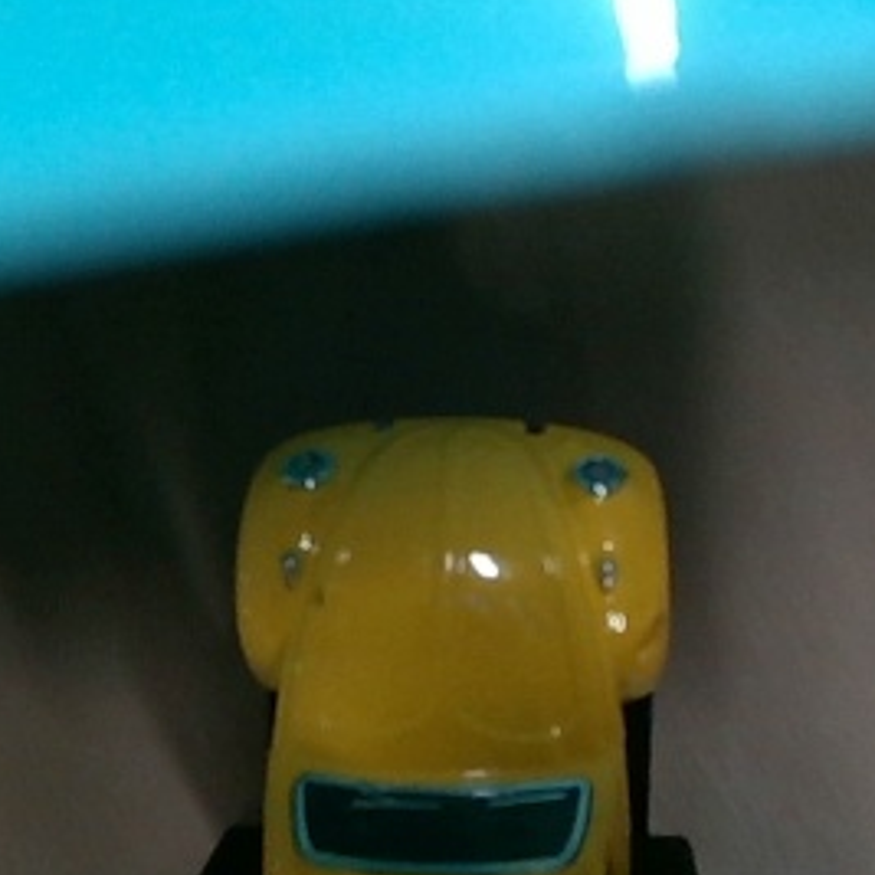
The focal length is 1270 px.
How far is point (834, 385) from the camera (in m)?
0.16
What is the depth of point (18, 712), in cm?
16.8
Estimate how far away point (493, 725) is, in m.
0.13
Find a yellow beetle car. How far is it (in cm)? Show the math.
Location: (453, 578)
Opposite edges: (267, 830), (630, 830)
Size in pixels = 630 - 267 = 363 px
Real size ≈ 3.7 cm
Depth = focal length · real size / size in pixels = 1270 · 3.7 / 363 = 12.9 cm
